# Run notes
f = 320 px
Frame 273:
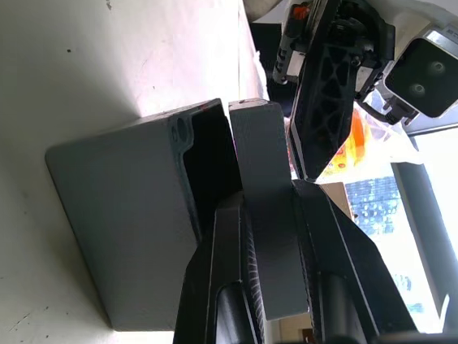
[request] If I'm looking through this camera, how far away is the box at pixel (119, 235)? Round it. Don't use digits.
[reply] four inches
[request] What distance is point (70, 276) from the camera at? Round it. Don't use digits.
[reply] four inches
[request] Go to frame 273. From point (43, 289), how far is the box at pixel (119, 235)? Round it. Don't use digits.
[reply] one inch
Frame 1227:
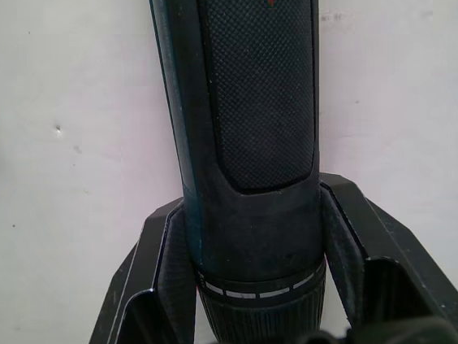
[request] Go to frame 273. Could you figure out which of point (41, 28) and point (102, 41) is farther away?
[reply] point (102, 41)
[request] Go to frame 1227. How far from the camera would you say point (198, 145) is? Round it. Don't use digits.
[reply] three inches
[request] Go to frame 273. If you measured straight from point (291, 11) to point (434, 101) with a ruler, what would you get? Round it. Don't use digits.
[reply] four inches
